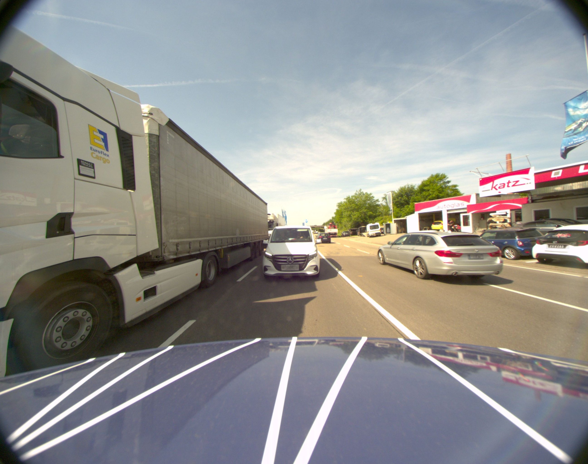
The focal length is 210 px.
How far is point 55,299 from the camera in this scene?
2300 millimetres

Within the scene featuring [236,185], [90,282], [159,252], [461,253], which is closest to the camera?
[90,282]

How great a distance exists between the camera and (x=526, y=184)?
567 inches

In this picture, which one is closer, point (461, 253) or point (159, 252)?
point (159, 252)

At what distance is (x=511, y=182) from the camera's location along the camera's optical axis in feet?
49.3

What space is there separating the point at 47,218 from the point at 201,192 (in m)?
3.56

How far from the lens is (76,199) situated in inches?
97.0

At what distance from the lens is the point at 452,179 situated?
125ft

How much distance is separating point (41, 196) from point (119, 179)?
3.47 feet

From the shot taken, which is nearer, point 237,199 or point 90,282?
point 90,282

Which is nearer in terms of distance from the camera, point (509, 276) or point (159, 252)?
point (159, 252)

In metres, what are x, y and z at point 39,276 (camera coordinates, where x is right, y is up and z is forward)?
(-2.57, -0.42, 2.08)

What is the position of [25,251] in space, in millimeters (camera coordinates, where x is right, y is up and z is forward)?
(-2601, -167, 1991)

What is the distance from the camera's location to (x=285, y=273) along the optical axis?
252 inches

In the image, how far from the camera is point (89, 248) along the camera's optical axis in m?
2.60

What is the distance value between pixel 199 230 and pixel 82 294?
276cm

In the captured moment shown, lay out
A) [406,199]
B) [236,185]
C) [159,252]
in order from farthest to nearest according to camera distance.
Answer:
[406,199] → [236,185] → [159,252]

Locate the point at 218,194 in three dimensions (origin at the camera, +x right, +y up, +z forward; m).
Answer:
(-2.56, 1.34, 6.88)

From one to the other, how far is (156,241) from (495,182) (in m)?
22.0

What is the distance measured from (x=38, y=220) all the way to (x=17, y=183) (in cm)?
37

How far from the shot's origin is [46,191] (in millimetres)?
2170

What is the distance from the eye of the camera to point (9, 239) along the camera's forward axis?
1.88 meters

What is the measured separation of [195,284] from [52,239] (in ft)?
10.7
